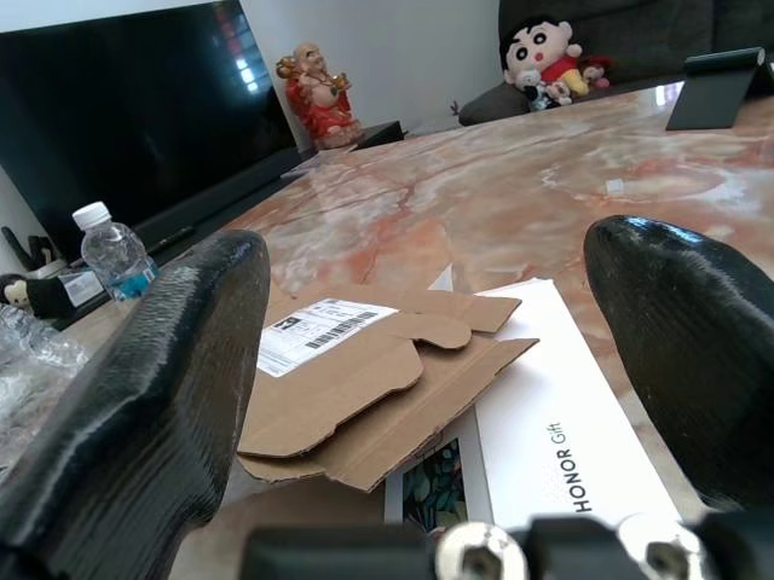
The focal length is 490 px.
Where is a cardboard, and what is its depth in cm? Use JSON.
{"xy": [375, 441], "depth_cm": 18.9}
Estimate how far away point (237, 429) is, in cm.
8.1
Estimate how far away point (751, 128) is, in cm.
45.2
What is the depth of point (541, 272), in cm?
34.7
